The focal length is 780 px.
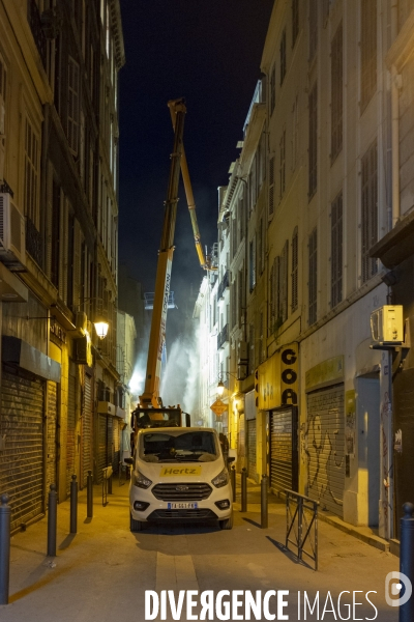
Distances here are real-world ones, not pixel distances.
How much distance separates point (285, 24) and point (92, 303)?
1147cm

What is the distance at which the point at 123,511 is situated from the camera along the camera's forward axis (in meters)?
18.0

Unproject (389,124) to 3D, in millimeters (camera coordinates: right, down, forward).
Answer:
(2936, -2986, 12617)

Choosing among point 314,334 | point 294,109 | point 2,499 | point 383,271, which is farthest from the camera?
point 294,109

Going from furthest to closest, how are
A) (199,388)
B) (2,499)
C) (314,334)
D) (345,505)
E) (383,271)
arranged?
(199,388) → (314,334) → (345,505) → (383,271) → (2,499)

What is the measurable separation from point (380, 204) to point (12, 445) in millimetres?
7592

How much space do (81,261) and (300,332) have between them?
8.25m

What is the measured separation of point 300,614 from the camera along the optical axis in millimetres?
7840

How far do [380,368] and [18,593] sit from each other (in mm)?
6769

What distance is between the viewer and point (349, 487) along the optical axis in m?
14.6

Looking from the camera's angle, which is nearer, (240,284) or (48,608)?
(48,608)

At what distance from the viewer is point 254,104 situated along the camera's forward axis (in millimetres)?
29781

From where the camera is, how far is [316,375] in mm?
18094

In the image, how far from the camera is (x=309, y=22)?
2014 centimetres

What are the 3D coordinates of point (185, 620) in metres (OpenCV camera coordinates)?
(-0.21, 3.02, 7.68)

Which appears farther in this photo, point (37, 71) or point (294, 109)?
point (294, 109)

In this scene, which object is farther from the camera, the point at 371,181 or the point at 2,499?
the point at 371,181

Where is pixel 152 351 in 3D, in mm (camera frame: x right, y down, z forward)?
(-1780, 1339, 25719)

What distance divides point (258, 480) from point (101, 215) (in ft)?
41.2

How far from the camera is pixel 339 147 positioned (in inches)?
660

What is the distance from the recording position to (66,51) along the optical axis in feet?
68.0

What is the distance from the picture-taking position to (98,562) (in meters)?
10.9

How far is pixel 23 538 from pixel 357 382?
646 cm
